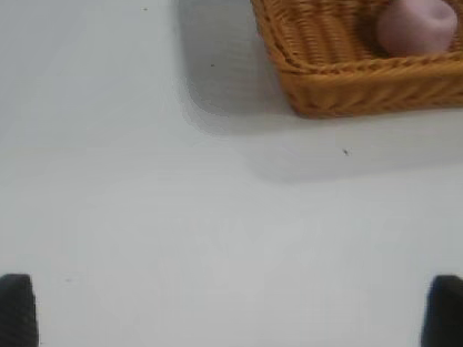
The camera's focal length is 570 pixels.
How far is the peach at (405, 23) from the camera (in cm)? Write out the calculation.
Physical size ≈ 6.5 cm
Endpoints: (375, 25), (458, 21)
Size in pixels = √((458 - 375)² + (25 - 21)²) = 83 px
Distance from the camera = focal length × physical size / size in pixels = 570 × 6.5 / 83 = 44.6 cm
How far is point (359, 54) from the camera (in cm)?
47.8
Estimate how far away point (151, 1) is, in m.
0.520
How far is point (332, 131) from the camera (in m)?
0.431
